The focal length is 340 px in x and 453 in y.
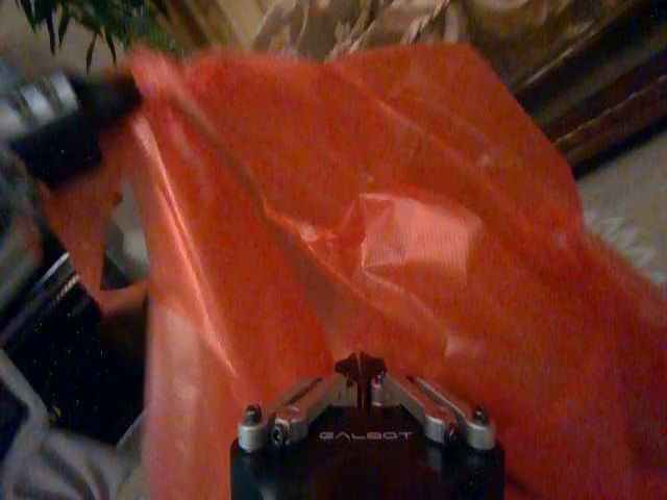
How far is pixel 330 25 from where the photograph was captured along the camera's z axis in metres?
0.786
